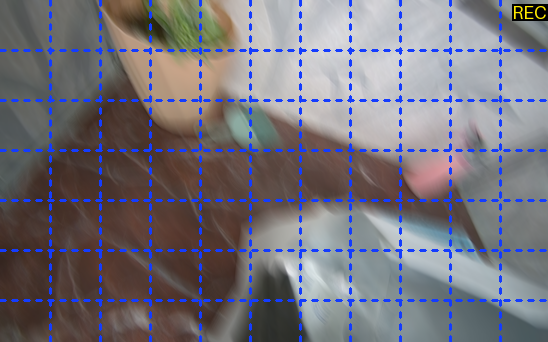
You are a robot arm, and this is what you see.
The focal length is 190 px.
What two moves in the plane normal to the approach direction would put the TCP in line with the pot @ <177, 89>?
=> left by 158 mm; up by 56 mm
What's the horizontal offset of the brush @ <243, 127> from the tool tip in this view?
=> left by 74 mm
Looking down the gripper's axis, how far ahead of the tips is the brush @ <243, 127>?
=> 410 mm
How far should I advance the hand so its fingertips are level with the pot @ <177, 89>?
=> 280 mm
